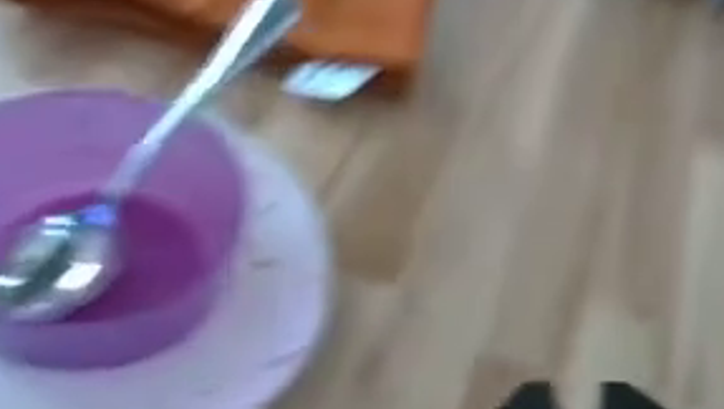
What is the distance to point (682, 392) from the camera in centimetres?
33.4

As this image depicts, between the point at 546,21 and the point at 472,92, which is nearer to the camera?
the point at 472,92

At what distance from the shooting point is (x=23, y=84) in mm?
425

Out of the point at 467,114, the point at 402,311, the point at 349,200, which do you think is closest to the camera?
the point at 402,311

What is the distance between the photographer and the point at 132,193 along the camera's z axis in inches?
14.71

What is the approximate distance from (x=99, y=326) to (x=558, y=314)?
18.8 cm

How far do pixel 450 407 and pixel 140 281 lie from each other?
0.436 ft

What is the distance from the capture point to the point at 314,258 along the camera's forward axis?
358mm

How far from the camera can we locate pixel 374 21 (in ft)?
1.56

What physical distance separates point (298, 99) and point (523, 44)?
149 millimetres

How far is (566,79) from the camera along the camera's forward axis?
18.97 inches

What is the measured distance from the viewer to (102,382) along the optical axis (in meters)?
0.32

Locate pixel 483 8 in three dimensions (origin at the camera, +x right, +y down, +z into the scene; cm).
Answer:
(7.8, -12.2, 52.2)

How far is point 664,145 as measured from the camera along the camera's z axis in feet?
1.47

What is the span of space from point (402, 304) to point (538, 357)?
0.208 feet

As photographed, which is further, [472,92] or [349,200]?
[472,92]

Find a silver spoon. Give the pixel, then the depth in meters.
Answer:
(182, 109), 0.360 meters

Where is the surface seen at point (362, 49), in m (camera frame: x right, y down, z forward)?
(0.002, -0.082, 0.454)
